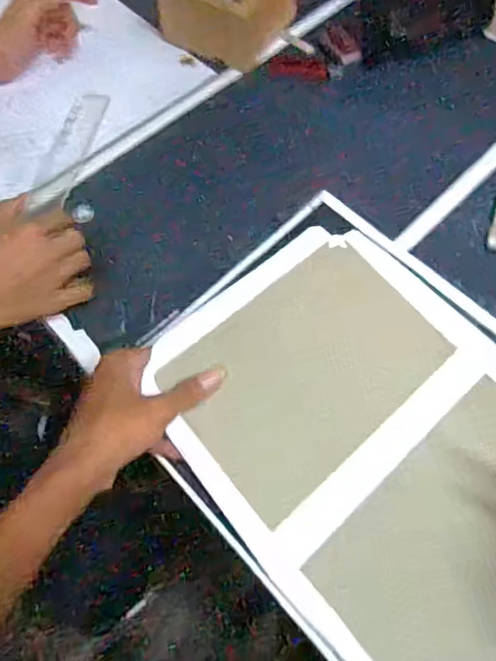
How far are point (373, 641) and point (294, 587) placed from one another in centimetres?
6.1

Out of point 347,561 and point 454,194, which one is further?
point 454,194

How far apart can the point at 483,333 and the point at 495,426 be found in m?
0.077

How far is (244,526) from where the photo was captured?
41.7 centimetres

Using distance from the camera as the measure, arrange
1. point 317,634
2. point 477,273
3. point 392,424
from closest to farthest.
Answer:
1. point 317,634
2. point 392,424
3. point 477,273

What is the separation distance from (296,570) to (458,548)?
118 millimetres

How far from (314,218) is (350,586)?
0.304 metres

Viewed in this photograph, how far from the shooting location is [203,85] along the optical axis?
60.7cm

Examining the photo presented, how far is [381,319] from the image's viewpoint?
487mm

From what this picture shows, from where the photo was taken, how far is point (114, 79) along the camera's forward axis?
60.0 centimetres

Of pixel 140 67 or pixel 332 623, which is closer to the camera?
pixel 332 623

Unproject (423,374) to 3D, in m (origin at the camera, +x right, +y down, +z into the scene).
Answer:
(0.147, 0.033, 0.477)

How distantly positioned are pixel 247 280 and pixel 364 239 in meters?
0.118

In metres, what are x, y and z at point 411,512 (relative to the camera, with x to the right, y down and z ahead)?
(0.120, 0.129, 0.437)

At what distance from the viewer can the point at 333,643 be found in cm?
40.3

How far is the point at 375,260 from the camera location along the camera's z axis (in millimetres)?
501

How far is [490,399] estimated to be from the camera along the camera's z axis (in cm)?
46.2

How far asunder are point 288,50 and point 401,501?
499 millimetres

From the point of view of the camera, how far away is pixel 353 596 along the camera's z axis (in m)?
0.417

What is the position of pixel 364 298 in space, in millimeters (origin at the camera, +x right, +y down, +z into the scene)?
(102, -31, 489)

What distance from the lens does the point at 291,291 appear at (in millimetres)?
482

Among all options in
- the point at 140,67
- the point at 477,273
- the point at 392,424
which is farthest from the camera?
the point at 140,67

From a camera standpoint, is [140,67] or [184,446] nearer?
[184,446]
